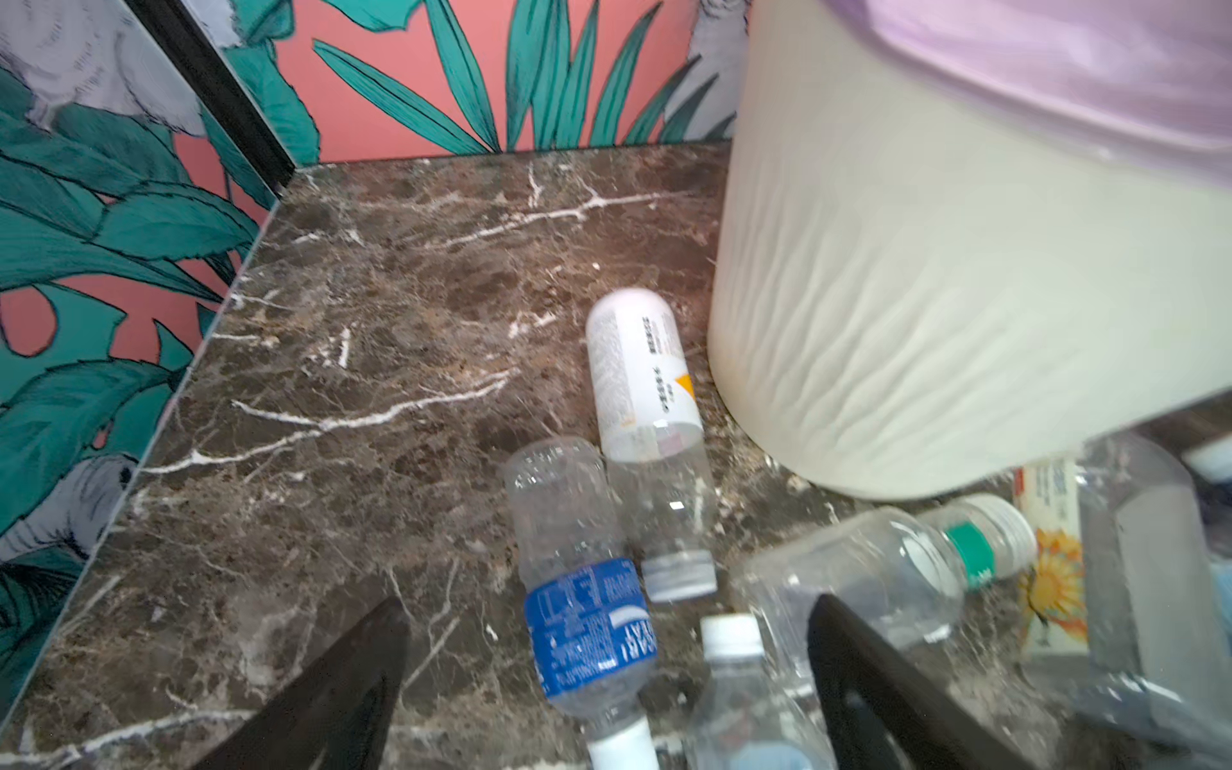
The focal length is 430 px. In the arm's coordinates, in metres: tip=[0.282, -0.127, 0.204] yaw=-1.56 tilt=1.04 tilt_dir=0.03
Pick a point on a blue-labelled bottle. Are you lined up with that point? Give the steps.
Blue-labelled bottle: pixel (591, 627)
Going straight down, the gripper lands at: (608, 649)
Offset right in the image: about -0.008 m
Offset up in the image: about 0.009 m
Image right, in the arm's axes = (cos(yaw), sin(yaw)) = (cos(-1.56), sin(-1.56)) = (0.011, -1.000)
Image up, in the arm's axes = (-sin(yaw), cos(yaw)) = (1.000, 0.011)
Move = offset right * image right + offset up * image up = -0.008 * (0.011, -1.000) + 0.009 * (1.000, 0.011) = (0.009, 0.008) m
Target = tip + move = (0.282, -0.127) + (0.009, 0.008) = (0.291, -0.119) m
Distance to move = sqrt(0.009^2 + 0.008^2) = 0.012 m
Lined up (within 0.02 m)? 0.012 < 0.02, so yes
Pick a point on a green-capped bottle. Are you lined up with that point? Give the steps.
Green-capped bottle: pixel (887, 572)
Going straight down, the gripper lands at: (608, 649)
Offset right in the image: about 0.145 m
Offset up in the image: about 0.031 m
Image right, in the arm's axes = (cos(yaw), sin(yaw)) = (cos(-1.56), sin(-1.56)) = (0.011, -1.000)
Image up, in the arm's axes = (-sin(yaw), cos(yaw)) = (1.000, 0.011)
Move = offset right * image right + offset up * image up = 0.145 * (0.011, -1.000) + 0.031 * (1.000, 0.011) = (0.033, -0.145) m
Target = tip + move = (0.282, -0.127) + (0.033, -0.145) = (0.315, -0.272) m
Distance to move = sqrt(0.033^2 + (-0.145)^2) = 0.149 m
Lined up (within 0.02 m)? 0.149 >= 0.02, so no
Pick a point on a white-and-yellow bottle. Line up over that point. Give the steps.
White-and-yellow bottle: pixel (640, 373)
Going straight down, the gripper lands at: (608, 649)
Offset right in the image: about 0.021 m
Offset up in the image: about 0.139 m
Image right, in the arm's axes = (cos(yaw), sin(yaw)) = (cos(-1.56), sin(-1.56)) = (0.011, -1.000)
Image up, in the arm's axes = (-sin(yaw), cos(yaw)) = (1.000, 0.011)
Move = offset right * image right + offset up * image up = 0.021 * (0.011, -1.000) + 0.139 * (1.000, 0.011) = (0.139, -0.019) m
Target = tip + move = (0.282, -0.127) + (0.139, -0.019) = (0.421, -0.146) m
Distance to move = sqrt(0.139^2 + (-0.019)^2) = 0.140 m
Lined up before the move (within 0.02 m)? 0.140 >= 0.02, so no
